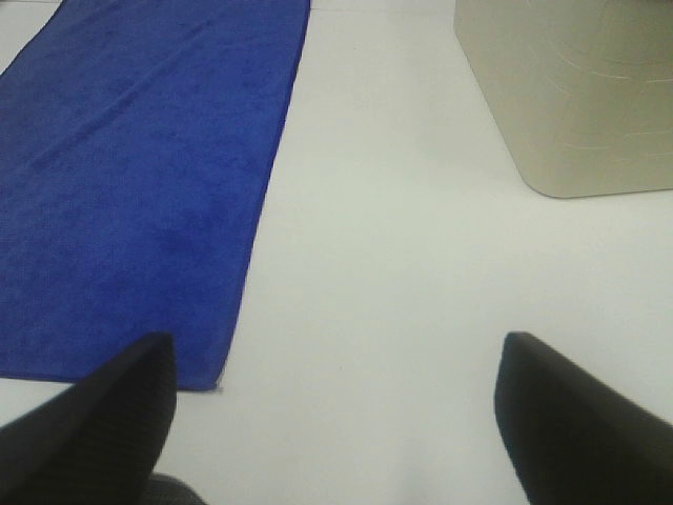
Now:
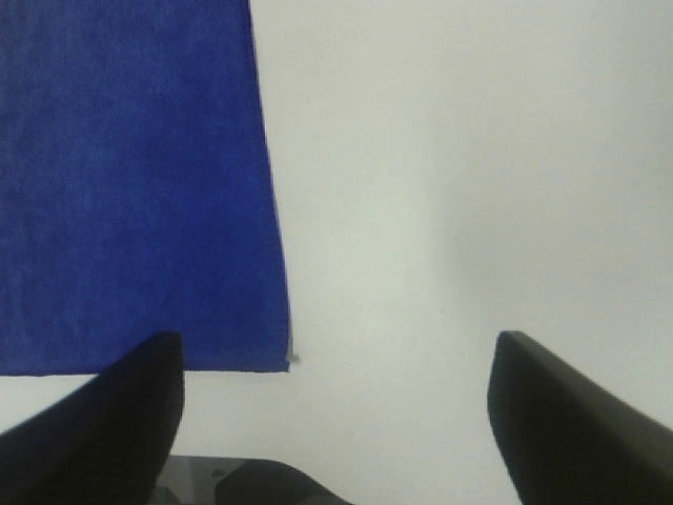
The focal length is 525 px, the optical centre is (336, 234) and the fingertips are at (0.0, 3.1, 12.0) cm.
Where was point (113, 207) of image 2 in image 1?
[120, 264]
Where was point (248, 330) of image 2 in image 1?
[191, 361]
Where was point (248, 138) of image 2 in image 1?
[242, 243]
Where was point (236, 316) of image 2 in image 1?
[185, 350]
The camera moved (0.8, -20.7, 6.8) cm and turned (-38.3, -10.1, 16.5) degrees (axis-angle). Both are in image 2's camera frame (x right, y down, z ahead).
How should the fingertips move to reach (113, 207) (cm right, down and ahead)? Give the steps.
Match in image 1: (120, 264)
Lens distortion: small
Corrected for the turn = (120, 264) rotated by (38.3, 10.1, -16.5) degrees = (161, -57)
Disparity in y = -57 − 207 = -264 px
Pixels from centre = -57 − 234 = -291 px
Depth = (focal length × move down − pixels from centre × move ahead) ÷ disparity = (525 × (-20.7) − (-291) × 6.8) ÷ (-264) = (-10867.5 − (-1978.8)) ÷ (-264) = -8888.7 ÷ (-264) = 33.7 cm
Right of the camera = (x − centre x) × depth ÷ focal length = (113 − 336) × 33.7 ÷ 525 = -14.3 cm
Down from the camera = (y − centre y) × depth ÷ focal length = (207 − 234) × 33.7 ÷ 525 = -1.7 cm
Offset = (right, down, depth) − fingertips = (-14.3, -1.7, 33.7) − (0.0, 3.1, 12.0) = (-14.3, -4.8, 21.7) cm
Would closing now pinch that exact spot? no
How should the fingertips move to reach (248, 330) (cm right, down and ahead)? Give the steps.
Match in image 1: (191, 361)
Lens distortion: small
Corrected for the turn = (191, 361) rotated by (38.3, 10.1, -16.5) degrees = (274, 23)
Disparity in y = 23 − 330 = -307 px
Pixels from centre = 23 − 234 = -211 px
Depth = (focal length × move down − pixels from centre × move ahead) ÷ disparity = (525 × (-20.7) − (-211) × 6.8) ÷ (-307) = (-10867.5 − (-1434.8)) ÷ (-307) = -9432.7 ÷ (-307) = 30.7 cm
Right of the camera = (x − centre x) × depth ÷ focal length = (248 − 336) × 30.7 ÷ 525 = -5.1 cm
Down from the camera = (y − centre y) × depth ÷ focal length = (330 − 234) × 30.7 ÷ 525 = 5.6 cm
Offset = (right, down, depth) − fingertips = (-5.1, 5.6, 30.7) − (0.0, 3.1, 12.0) = (-5.1, 2.5, 18.7) cm
Would closing now pinch that exact spot? no
